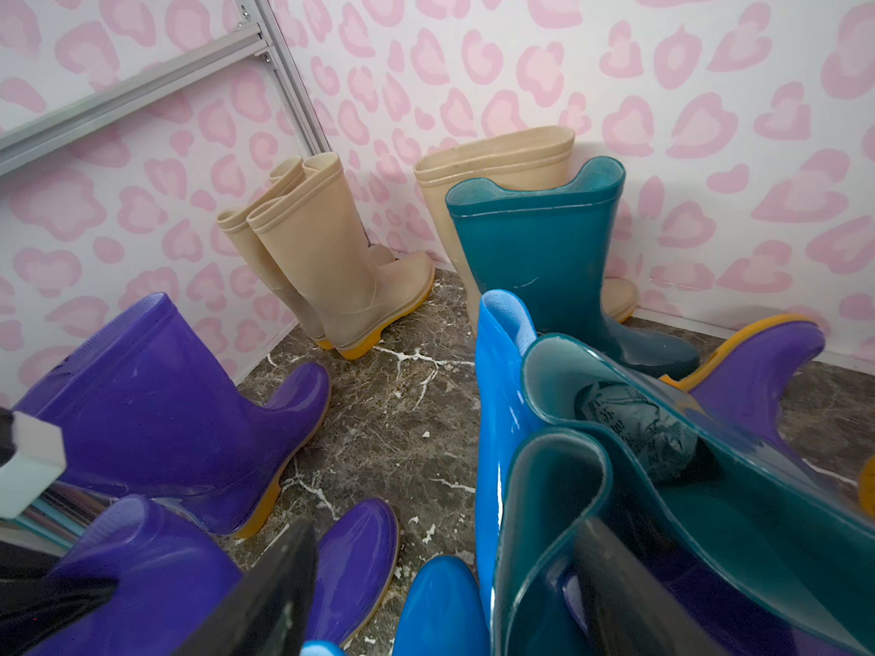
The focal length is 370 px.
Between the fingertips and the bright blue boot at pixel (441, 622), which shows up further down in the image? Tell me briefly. The bright blue boot at pixel (441, 622) is further down in the image.
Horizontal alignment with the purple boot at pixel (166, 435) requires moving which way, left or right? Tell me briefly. Looks like left.
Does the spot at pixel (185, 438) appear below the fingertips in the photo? No.
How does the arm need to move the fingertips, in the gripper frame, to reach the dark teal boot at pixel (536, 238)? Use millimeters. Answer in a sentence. Move the gripper 85 mm to the right, 4 mm up and 281 mm forward.
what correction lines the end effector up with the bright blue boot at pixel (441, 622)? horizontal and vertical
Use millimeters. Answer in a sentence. That's 2 mm to the left and 274 mm down.
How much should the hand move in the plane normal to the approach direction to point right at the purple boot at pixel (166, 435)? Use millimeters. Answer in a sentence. The sideways and vertical offset from the gripper's axis to the purple boot at pixel (166, 435) is 274 mm to the left and 162 mm down.
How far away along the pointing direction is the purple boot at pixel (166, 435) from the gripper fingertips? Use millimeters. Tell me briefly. Estimated 216 mm.
